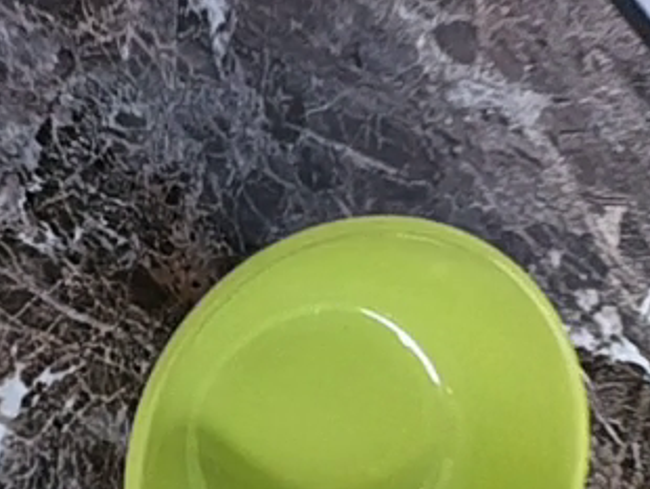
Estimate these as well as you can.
1. closer to camera: the lime-green bowl located at 357,462 or point 627,101?
The lime-green bowl located at 357,462
2. Point 66,452 or point 577,13, farther from camera?
Point 577,13
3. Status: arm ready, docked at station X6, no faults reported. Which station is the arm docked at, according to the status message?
Station X6
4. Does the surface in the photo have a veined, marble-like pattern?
Yes, the surface has a veined, marble-like pattern.
5. At what distance from the camera does point 135,13 appear (m)? A rough figure will do.
0.19 metres
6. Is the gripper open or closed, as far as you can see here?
Can't tell, no gripper visible
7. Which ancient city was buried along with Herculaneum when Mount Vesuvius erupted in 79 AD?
Pompeii was buried in that eruption.
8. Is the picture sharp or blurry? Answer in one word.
Blurry
